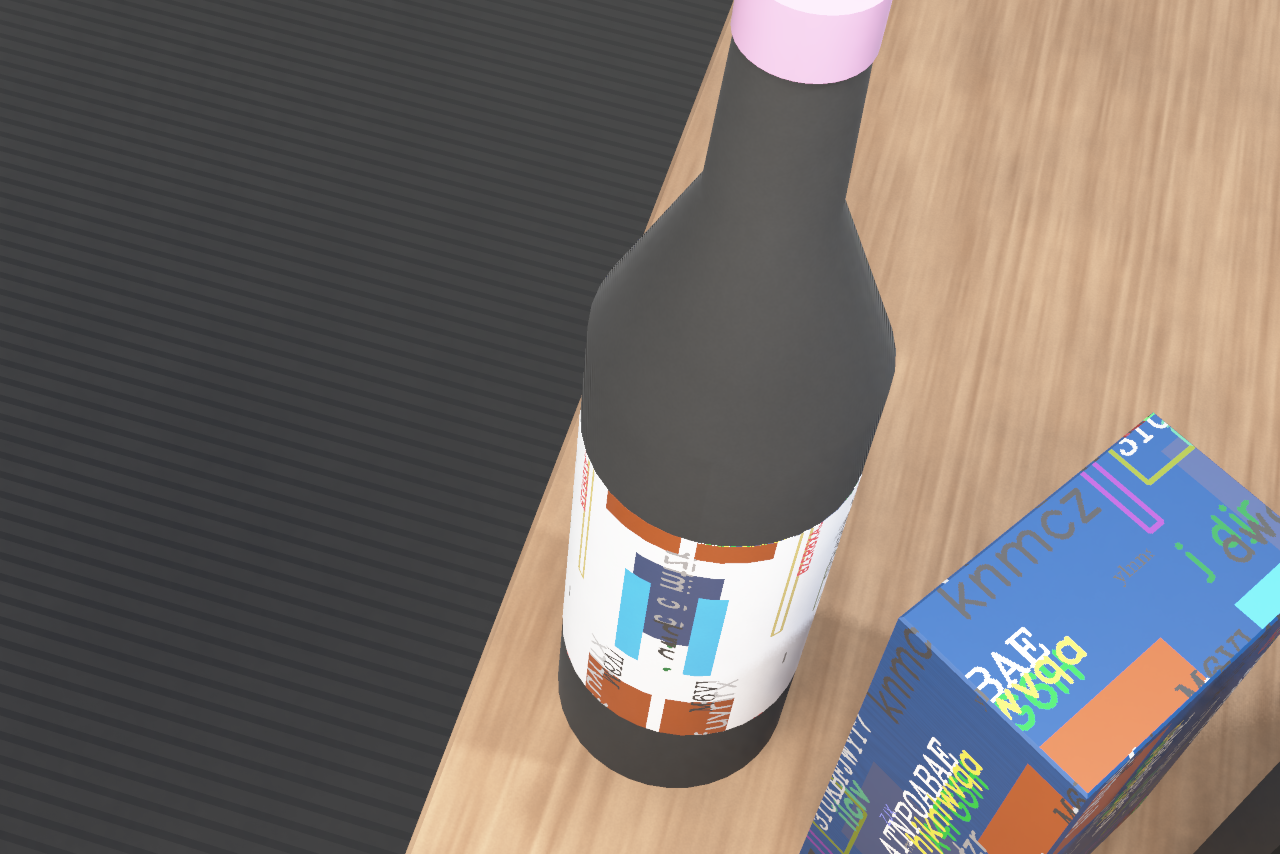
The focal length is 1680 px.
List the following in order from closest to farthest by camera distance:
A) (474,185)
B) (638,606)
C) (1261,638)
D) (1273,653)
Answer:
(1261,638)
(638,606)
(1273,653)
(474,185)

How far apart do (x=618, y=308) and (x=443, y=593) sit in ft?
3.414

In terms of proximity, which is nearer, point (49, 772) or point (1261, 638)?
point (1261, 638)

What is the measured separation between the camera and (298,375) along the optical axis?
152.8cm

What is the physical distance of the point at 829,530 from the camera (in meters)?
0.435

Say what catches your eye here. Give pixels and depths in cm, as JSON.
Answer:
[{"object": "bottle", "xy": [727, 414], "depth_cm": 38.3}]

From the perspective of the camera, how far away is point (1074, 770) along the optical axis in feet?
1.259

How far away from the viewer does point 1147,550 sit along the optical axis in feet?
1.377

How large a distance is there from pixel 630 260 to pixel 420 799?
978 millimetres

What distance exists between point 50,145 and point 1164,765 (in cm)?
143.5

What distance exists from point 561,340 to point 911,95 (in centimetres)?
86.2

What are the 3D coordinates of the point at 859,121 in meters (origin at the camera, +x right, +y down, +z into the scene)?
(0.045, -0.063, 0.344)

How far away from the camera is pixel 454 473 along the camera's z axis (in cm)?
148.0

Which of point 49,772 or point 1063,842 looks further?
point 49,772

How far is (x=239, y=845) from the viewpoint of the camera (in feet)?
4.173

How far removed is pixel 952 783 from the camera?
0.426m

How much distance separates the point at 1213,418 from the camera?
0.646 m

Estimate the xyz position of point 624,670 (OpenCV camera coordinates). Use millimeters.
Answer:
(-4, 70, 487)
